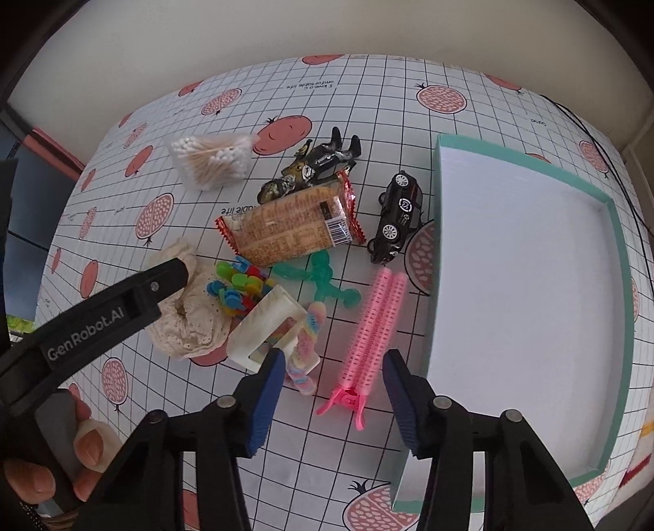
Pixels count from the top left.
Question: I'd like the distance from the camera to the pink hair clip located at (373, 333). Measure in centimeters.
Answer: 16.4

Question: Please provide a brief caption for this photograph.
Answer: Assorted small items beside an empty tray

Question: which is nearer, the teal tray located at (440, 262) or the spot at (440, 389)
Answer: spot at (440, 389)

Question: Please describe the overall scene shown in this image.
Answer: A black gripper reaches over a round table covered with a white grid-patterned cloth decorated with red fruit. Toy vehicles, a packaged snack, a bag of cotton swabs, hair accessories and other small items are gathered near the centre. An empty white tray with a teal rim lies to the right, and a hand is visible at the lower left.

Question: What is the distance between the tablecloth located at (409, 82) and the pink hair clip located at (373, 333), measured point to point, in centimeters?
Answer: 34.5

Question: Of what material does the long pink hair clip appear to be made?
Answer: Plastic

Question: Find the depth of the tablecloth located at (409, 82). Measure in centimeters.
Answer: 25.7

